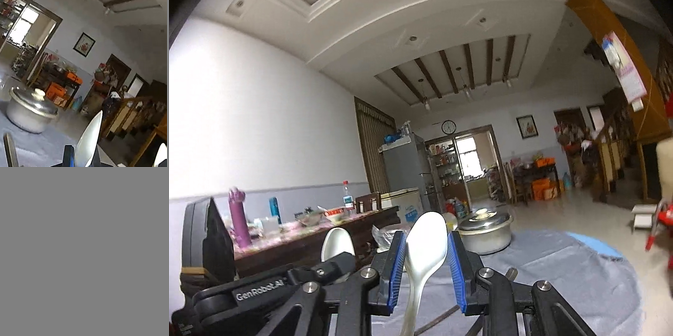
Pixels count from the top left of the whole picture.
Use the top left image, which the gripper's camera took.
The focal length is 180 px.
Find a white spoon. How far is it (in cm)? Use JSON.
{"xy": [89, 140], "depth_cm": 11.4}
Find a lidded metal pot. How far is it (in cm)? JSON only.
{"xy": [31, 111], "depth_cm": 59.9}
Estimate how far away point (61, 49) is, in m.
4.756
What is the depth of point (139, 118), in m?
3.710
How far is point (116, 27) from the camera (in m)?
5.033
